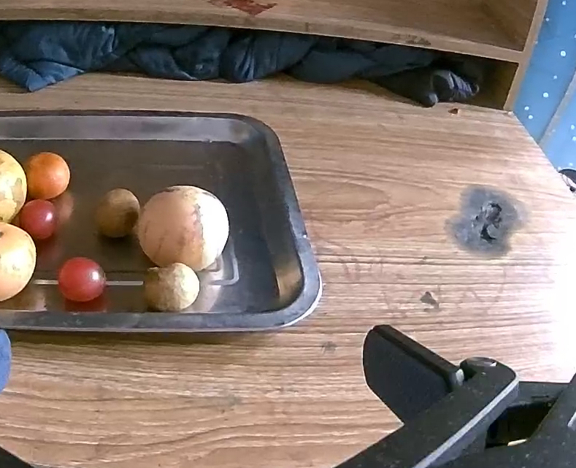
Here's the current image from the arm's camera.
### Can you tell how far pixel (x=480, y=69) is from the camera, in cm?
I'd say 50.4 centimeters.

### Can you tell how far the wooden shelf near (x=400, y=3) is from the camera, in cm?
I'd say 51.3 centimeters.

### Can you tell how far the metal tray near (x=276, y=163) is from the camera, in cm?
I'd say 37.6 centimeters.

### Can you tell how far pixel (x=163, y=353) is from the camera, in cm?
I'd say 26.7 centimeters.

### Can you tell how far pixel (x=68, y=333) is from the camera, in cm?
I'd say 26.1 centimeters.

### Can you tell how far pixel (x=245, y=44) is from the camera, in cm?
I'd say 46.2 centimeters.

